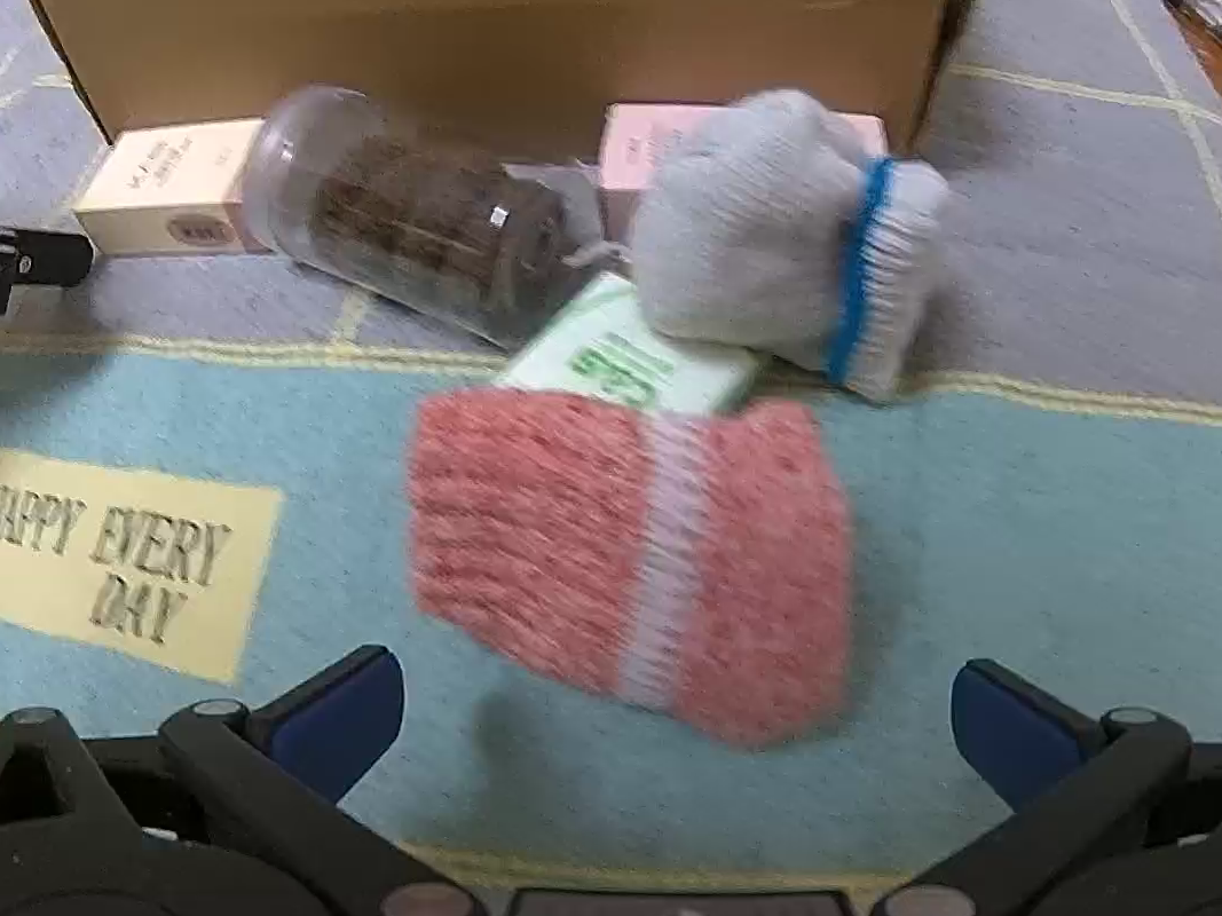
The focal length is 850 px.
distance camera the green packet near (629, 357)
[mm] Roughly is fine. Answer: 202 mm
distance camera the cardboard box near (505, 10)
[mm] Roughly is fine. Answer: 206 mm
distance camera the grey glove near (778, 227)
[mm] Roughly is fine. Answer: 162 mm
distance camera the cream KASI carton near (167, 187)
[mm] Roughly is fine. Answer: 229 mm
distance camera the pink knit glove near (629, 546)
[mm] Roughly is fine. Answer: 143 mm
